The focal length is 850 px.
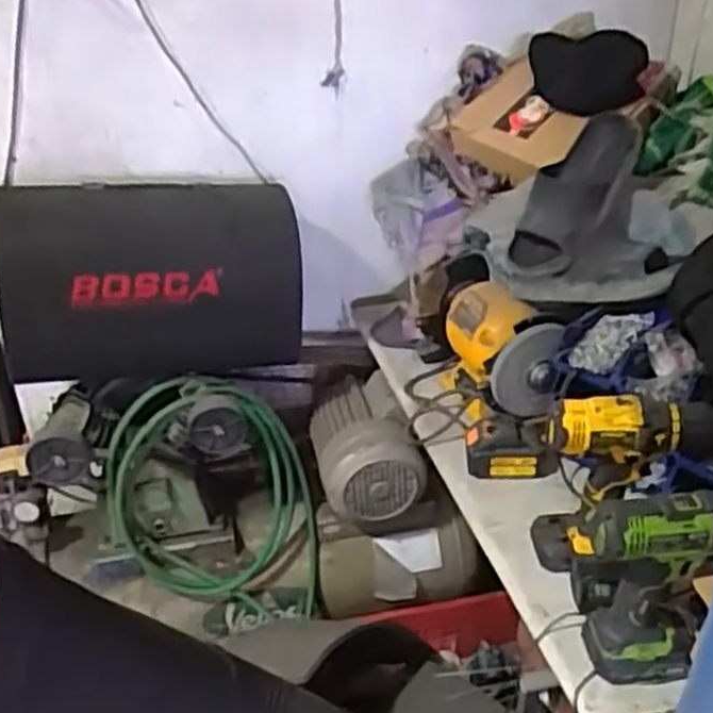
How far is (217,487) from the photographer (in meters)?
1.807

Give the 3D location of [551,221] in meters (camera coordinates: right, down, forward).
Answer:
(0.302, -0.203, 1.340)

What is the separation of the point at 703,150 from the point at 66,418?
111.2 cm

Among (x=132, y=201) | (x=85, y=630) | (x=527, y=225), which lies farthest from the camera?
(x=132, y=201)

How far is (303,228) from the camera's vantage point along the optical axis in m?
1.832

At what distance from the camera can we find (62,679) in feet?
0.997

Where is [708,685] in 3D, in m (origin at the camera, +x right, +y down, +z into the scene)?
(0.209, 0.196, 0.484)

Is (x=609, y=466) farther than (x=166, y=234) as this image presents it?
No

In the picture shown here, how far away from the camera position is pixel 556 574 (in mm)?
1073

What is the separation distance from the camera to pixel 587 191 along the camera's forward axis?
129.2 cm

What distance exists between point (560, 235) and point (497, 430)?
0.323 m

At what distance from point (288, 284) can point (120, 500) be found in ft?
1.694

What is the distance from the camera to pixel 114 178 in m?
1.567

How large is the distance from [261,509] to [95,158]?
0.722 m

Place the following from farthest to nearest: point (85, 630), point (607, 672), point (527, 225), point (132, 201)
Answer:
point (132, 201) → point (527, 225) → point (607, 672) → point (85, 630)

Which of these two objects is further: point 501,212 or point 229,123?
point 229,123

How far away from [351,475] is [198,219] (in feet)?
1.786

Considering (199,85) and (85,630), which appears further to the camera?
(199,85)

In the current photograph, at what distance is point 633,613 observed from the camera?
35.71 inches

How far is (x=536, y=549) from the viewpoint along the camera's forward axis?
1.095m

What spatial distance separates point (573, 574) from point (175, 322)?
0.785 m

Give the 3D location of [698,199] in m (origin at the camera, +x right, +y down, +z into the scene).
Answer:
(0.504, -0.226, 1.278)

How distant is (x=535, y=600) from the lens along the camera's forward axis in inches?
41.58
